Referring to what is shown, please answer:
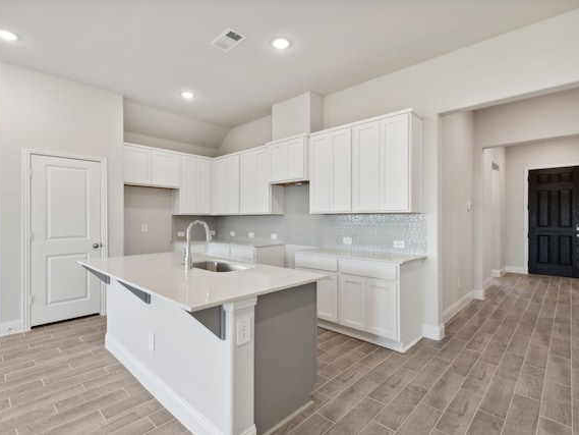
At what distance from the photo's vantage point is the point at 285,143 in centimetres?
413

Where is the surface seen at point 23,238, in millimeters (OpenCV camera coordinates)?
(-2998, 240, 3413)

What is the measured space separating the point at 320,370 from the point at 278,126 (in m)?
3.22

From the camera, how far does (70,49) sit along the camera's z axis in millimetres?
2999

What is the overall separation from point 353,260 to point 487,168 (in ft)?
12.6

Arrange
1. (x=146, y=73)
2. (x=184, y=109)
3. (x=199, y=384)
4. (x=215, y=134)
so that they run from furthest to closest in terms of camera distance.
(x=215, y=134), (x=184, y=109), (x=146, y=73), (x=199, y=384)

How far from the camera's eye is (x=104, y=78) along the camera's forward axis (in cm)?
364

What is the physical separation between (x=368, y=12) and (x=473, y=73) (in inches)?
50.5

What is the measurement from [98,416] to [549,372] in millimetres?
3458

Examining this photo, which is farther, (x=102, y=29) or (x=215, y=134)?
(x=215, y=134)

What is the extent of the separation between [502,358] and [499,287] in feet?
10.3

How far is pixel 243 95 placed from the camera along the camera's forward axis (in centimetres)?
418

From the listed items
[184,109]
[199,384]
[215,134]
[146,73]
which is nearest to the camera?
[199,384]

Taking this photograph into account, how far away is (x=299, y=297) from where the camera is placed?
2055 mm

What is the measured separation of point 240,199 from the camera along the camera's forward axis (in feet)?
16.3

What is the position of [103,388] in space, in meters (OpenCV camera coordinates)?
(-1.43, 1.31, 2.32)

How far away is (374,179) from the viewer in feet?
10.8

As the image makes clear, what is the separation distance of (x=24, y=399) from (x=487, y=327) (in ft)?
14.5

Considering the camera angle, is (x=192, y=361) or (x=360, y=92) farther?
(x=360, y=92)

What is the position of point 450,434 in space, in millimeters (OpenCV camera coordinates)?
(961, 1295, 1829)

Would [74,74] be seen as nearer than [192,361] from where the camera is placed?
No

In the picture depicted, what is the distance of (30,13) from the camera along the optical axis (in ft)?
8.10

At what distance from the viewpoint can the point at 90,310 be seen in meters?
3.90
